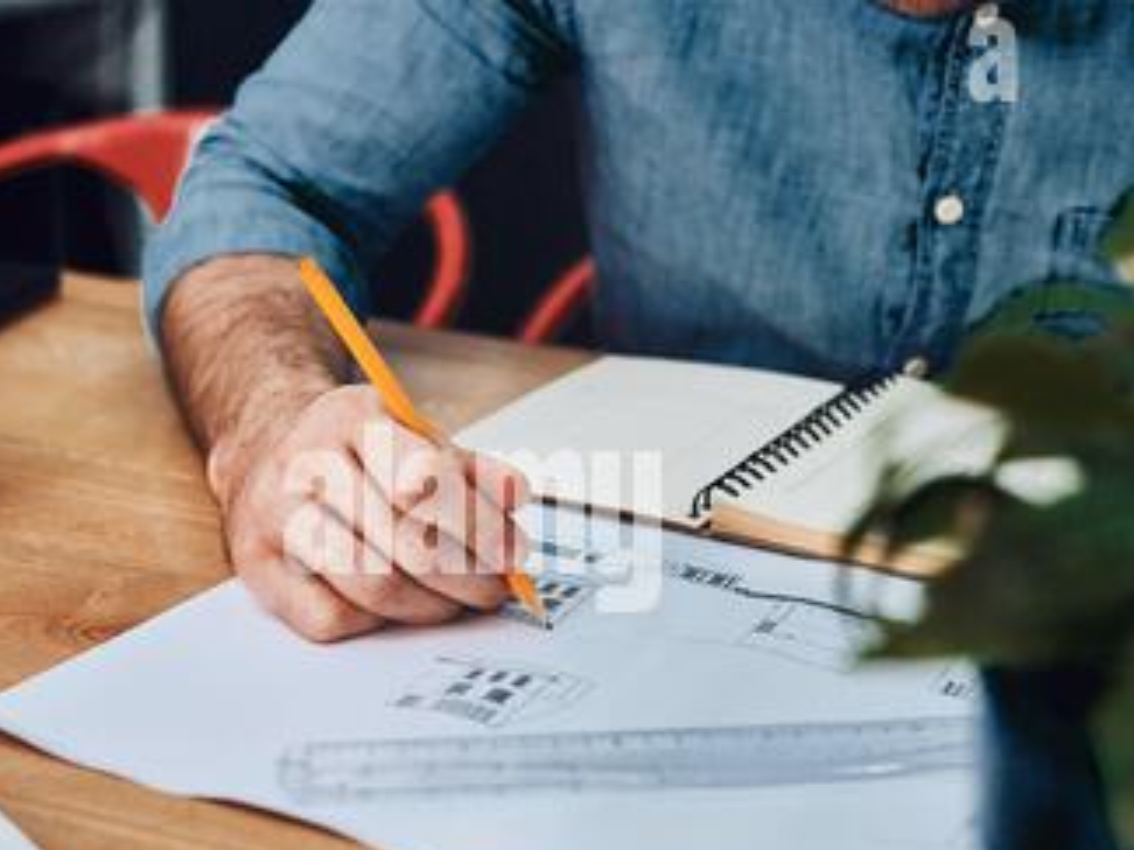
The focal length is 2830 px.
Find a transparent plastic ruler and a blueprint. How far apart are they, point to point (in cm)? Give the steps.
Transparent plastic ruler: at (624, 760), depth ≈ 103.7 cm
Blueprint: at (603, 687), depth ≈ 109.2 cm
Gap across the image ≈ 2.5 cm
Depth gap = 109.2 - 103.7 = 5.5 cm
Straight-line distance = √(gap across the image² + depth gap²) = √(2.5² + 5.5²) = 6.0 cm
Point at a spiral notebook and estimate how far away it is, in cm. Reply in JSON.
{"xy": [733, 449], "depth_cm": 130.7}
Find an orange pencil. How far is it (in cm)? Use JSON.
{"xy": [393, 393], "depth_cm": 118.3}
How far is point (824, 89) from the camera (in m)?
1.562
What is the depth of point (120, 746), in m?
1.050
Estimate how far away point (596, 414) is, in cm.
135.6
